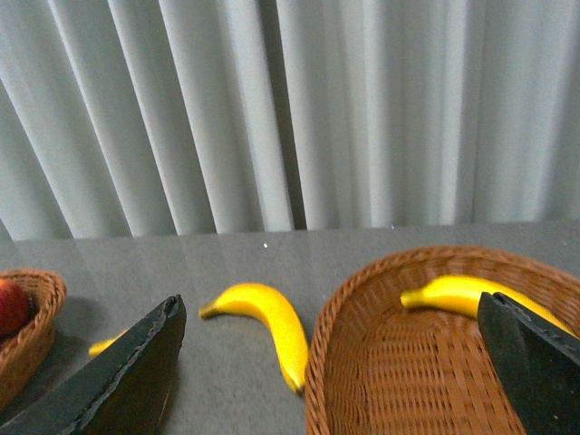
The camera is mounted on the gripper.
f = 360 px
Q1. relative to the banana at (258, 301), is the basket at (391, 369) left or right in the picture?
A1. right

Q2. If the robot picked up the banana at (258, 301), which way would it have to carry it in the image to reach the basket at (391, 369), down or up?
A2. down

